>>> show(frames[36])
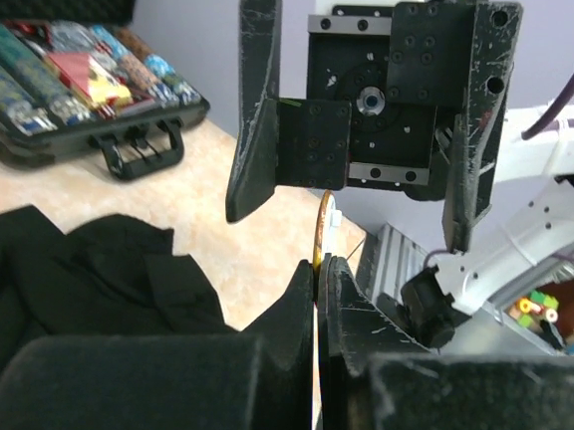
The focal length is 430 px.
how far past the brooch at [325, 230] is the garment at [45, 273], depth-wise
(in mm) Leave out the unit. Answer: 255
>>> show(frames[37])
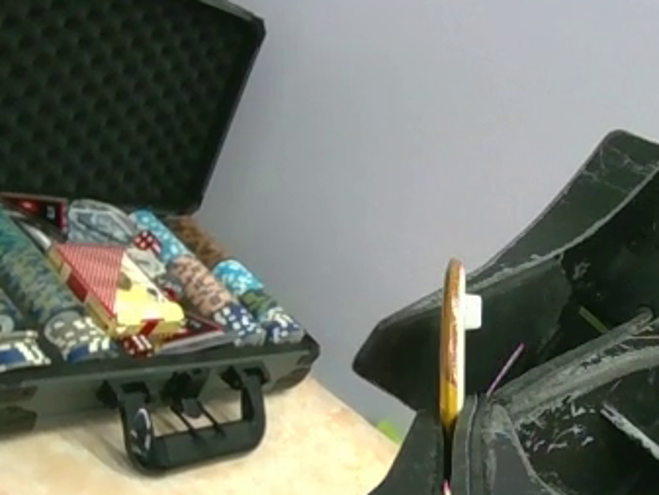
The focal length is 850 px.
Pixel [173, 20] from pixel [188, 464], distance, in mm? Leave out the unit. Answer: 380
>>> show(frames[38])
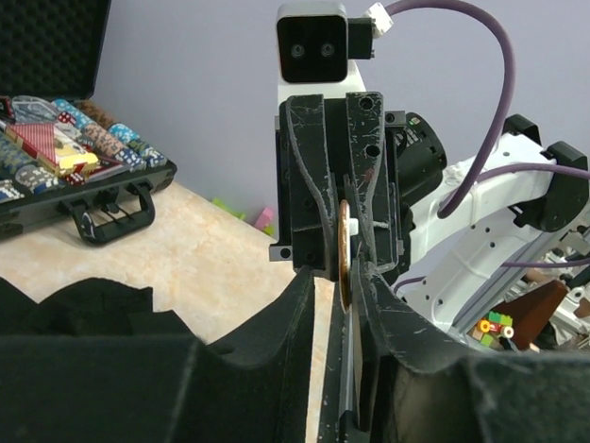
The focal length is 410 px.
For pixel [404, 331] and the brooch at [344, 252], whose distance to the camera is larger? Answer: brooch at [344, 252]
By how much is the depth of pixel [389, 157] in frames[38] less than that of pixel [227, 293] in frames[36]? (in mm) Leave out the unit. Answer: 307
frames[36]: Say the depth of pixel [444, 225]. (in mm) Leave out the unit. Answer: 174
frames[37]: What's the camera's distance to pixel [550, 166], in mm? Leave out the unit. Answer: 769
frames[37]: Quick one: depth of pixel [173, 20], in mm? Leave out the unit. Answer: 772
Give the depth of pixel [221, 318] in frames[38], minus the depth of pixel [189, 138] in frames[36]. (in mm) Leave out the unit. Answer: -158
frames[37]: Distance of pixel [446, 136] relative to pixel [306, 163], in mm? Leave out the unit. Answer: 150
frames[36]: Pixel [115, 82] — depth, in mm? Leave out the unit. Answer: 617
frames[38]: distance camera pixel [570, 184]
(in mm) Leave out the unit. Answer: 402
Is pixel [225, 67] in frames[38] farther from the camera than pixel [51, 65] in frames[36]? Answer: yes
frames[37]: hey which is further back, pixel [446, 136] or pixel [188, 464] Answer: pixel [446, 136]
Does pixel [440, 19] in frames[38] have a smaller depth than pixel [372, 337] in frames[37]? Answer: no
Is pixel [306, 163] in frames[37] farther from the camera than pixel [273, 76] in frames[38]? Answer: yes
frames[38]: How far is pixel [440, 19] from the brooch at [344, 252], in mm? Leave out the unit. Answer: 657
